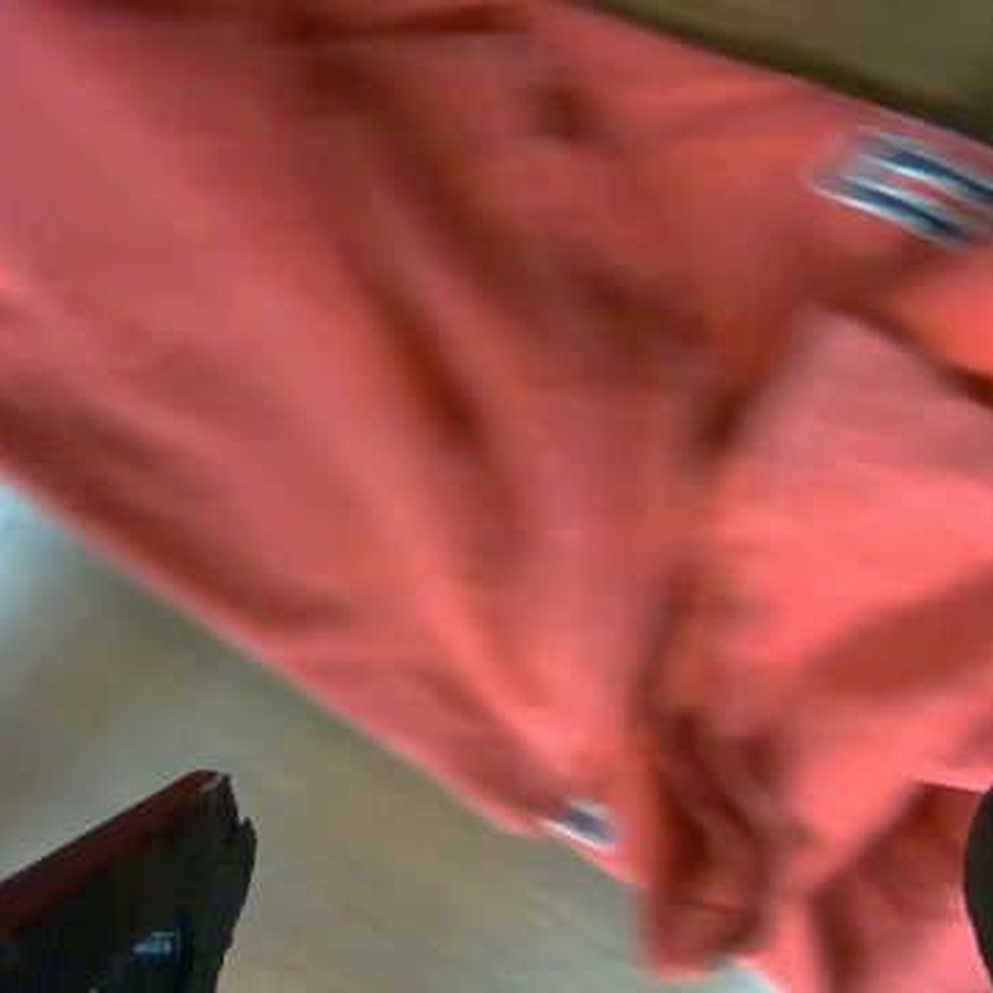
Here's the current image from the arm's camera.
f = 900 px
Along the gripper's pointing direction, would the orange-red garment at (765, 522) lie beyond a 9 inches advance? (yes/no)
no
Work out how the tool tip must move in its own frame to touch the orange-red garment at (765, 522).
right by 1.5 inches, down by 1.0 inches, forward by 5.0 inches
